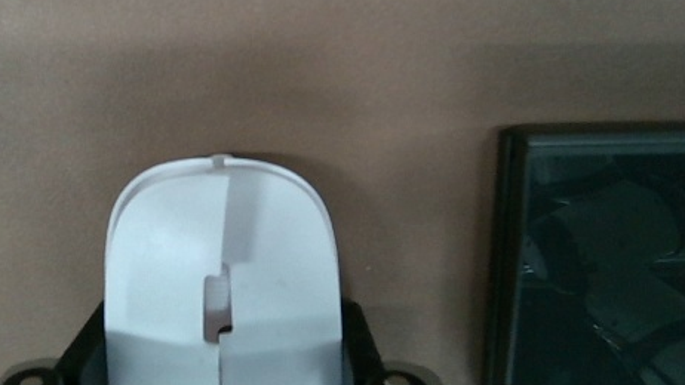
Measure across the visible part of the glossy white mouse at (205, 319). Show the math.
Actual span ≈ 5.4 cm
Opposite edges: (106, 319), (340, 319)
Span in the image = 340 - 106 = 234 px
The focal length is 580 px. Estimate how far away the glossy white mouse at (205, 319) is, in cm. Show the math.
Depth = focal length · actual span / span in the image = 580 · 5.4 / 234 = 13.4 cm
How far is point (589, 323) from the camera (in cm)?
13.5
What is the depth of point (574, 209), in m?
0.129
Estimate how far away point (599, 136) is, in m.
0.128
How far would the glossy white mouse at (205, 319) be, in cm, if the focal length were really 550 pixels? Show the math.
Depth = focal length · actual span / span in the image = 550 · 5.4 / 234 = 12.7 cm
